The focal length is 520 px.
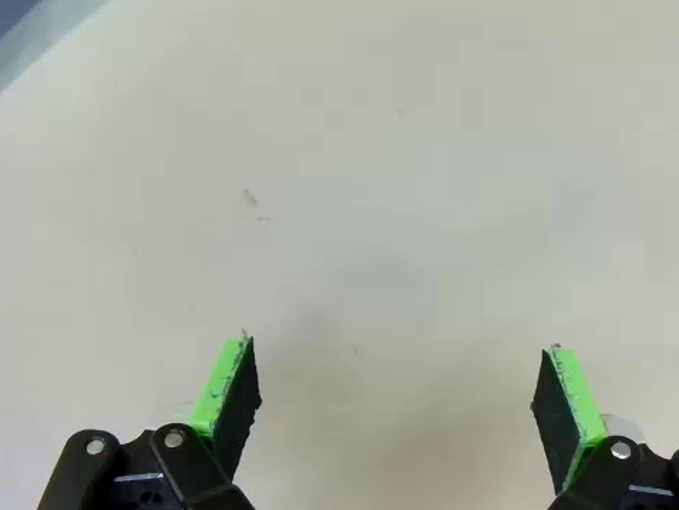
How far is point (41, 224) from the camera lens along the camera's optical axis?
28.7 cm

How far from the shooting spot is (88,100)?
0.937 ft

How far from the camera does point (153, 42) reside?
0.278 m

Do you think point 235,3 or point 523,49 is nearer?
point 523,49

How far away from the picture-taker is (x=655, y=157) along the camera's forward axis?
21.9cm

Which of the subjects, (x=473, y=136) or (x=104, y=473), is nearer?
(x=104, y=473)

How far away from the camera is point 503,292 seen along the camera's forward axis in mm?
231

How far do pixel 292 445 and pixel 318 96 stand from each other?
0.177 meters

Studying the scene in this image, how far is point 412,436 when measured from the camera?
0.774 feet

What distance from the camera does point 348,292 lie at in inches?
9.69

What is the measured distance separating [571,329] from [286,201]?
5.97 inches

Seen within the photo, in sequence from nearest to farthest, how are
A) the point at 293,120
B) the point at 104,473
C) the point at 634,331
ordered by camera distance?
the point at 104,473 < the point at 634,331 < the point at 293,120

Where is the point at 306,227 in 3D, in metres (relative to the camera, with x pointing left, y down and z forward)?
(0.016, -0.013, 0.252)

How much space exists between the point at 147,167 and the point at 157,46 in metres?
0.075

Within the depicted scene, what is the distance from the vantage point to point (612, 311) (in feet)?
0.723

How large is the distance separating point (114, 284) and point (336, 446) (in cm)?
15.0

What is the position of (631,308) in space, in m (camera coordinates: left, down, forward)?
(-0.139, 0.027, 0.219)

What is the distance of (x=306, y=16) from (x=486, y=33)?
0.097m

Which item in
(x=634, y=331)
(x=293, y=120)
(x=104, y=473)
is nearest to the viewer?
(x=104, y=473)

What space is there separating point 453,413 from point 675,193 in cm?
15.5

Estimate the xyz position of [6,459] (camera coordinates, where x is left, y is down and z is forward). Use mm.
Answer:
(233, 144, 287)

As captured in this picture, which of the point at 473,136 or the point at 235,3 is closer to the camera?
the point at 473,136

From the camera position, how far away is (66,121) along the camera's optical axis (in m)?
0.288
